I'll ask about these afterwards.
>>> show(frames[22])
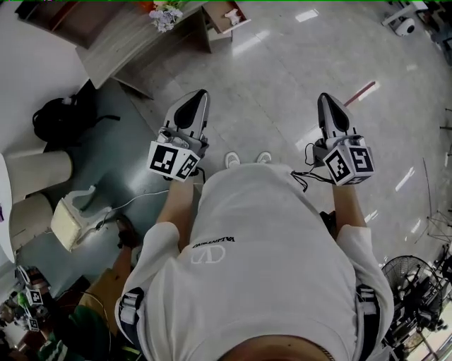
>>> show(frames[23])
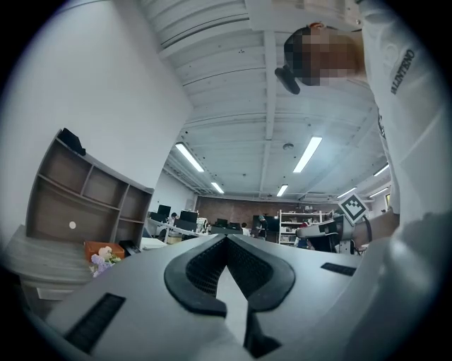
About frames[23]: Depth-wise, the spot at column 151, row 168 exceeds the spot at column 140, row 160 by 0.14 m.
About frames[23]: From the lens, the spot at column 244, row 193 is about 5.05 m away.
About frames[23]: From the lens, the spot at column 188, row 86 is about 1.29 m away.
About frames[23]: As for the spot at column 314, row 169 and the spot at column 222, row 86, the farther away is the spot at column 314, row 169.
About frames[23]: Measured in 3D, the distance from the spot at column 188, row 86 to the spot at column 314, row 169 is 3.77 m.
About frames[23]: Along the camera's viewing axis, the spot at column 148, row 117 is 0.88 m out.
